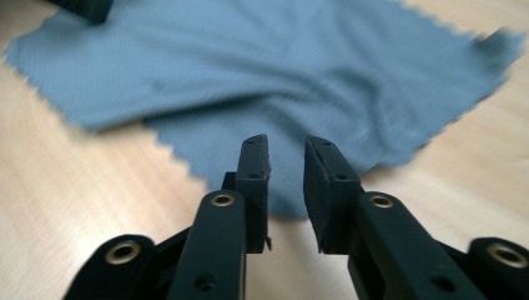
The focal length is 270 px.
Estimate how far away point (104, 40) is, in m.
0.181
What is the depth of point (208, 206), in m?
0.067
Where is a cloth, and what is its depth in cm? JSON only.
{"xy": [344, 71], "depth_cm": 16.4}
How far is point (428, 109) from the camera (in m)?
0.156
